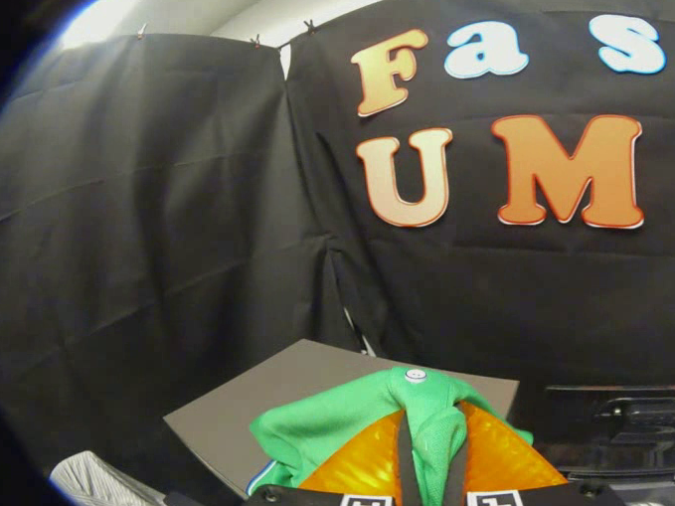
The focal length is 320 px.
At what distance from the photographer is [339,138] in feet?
3.331

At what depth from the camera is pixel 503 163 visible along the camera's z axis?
2.261 feet

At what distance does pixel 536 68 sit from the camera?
55.8 centimetres

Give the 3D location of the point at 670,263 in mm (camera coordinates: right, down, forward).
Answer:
(762, 16, 441)

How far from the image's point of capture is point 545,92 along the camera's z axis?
566mm

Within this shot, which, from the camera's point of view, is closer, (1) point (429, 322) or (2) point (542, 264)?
(2) point (542, 264)

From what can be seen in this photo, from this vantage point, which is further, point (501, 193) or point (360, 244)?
point (360, 244)

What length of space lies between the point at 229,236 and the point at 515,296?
84.4cm

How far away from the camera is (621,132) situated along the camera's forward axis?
0.464 meters

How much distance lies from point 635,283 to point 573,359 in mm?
312

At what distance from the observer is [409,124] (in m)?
0.835

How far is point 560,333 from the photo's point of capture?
26.72 inches

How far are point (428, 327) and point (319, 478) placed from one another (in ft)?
3.156

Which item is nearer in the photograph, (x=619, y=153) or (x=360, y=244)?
(x=619, y=153)

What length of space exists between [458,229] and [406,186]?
21.0 centimetres

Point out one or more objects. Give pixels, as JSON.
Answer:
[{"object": "washing machine", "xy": [663, 503]}, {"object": "green garment", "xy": [345, 418]}, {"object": "grey flat board", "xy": [255, 404]}, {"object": "striped grey-white cloth", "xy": [106, 493]}]

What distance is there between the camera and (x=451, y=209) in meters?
0.816

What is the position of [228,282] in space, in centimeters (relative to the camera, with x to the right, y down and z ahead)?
(-33.6, 9.5, 92.3)
